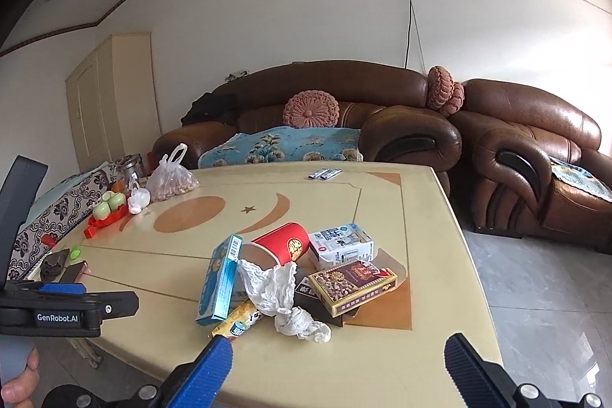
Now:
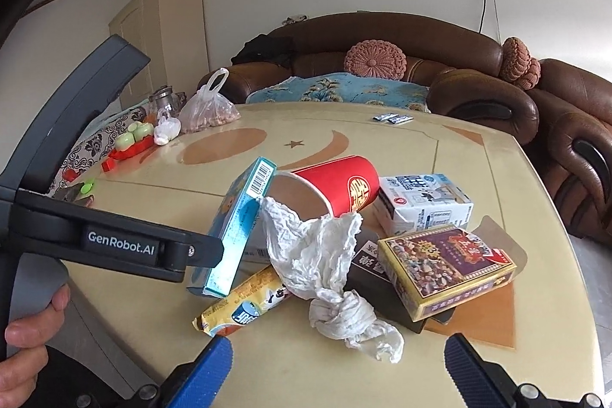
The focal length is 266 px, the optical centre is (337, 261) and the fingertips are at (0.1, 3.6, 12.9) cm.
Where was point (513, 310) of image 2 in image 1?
[410, 304]
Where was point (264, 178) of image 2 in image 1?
[237, 247]
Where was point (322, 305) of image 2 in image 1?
[281, 317]
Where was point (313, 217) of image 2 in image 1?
[269, 267]
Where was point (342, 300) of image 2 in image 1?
[291, 311]
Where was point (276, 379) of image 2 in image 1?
[260, 363]
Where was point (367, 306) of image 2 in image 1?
[306, 313]
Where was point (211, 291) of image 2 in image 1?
[217, 316]
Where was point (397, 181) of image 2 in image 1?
[321, 235]
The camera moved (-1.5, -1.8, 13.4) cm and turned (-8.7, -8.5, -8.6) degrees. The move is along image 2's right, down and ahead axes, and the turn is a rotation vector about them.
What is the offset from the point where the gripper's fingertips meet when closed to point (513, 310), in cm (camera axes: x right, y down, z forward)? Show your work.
In image 1: (410, 304)
Lens distortion: too large to triangulate
Depth ≈ 19.1 cm
Right of the camera ≈ 15.4 cm
Down from the camera ≈ 4.2 cm
Offset = (right, down, depth) - fingertips = (15.4, 4.2, 19.1) - (0.1, 3.6, 12.9) = (15.3, 0.6, 6.2) cm
Would the fingertips close on that exact spot? no
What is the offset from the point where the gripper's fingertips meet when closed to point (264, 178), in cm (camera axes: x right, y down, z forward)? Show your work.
In image 1: (237, 247)
Lens distortion: too large to triangulate
Depth ≈ 19.3 cm
Right of the camera ≈ -5.6 cm
Down from the camera ≈ -6.4 cm
Offset = (right, down, depth) - fingertips = (-5.6, -6.4, 19.3) - (0.1, 3.6, 12.9) = (-5.7, -10.0, 6.4) cm
Would the fingertips close on that exact spot? no
